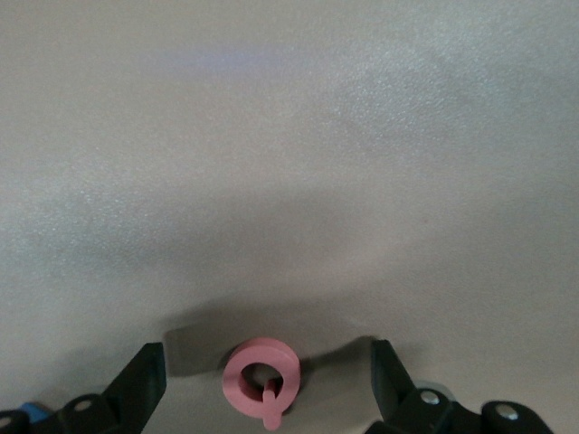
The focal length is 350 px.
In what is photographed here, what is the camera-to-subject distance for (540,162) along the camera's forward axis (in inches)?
5.44

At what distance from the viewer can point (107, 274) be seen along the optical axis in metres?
0.146

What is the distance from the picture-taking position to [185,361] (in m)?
0.151

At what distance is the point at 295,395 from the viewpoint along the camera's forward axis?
0.146m

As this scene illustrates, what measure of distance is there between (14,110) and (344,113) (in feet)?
0.424

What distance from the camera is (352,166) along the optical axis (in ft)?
0.456

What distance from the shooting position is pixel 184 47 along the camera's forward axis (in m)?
0.133

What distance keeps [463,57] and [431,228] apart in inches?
2.64

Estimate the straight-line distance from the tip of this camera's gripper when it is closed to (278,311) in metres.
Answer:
0.027

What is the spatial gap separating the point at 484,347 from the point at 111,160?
0.174 m

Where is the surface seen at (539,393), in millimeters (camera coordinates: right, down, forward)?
(109, 77, 153)

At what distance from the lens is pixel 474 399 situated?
0.153 m

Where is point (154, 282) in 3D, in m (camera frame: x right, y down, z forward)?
(-0.057, 0.027, 0.146)

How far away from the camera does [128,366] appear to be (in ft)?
0.414

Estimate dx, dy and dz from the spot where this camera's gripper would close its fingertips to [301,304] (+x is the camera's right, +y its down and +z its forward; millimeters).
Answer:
(15, -24, -17)

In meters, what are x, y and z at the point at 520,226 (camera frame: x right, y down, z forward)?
(0.094, 0.003, 0.142)

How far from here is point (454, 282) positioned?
0.145 meters

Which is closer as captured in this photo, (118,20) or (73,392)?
(118,20)

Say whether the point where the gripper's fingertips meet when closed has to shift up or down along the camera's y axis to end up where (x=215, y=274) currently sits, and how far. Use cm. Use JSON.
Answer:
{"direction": "up", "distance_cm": 3.6}

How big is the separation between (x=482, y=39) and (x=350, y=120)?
5.8cm

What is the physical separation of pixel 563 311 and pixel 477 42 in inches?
4.58

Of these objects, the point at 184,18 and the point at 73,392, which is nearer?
the point at 184,18

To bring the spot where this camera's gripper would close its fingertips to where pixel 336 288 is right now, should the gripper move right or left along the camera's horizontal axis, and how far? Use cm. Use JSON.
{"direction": "right", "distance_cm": 3.0}

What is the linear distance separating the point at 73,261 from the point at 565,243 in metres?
0.204
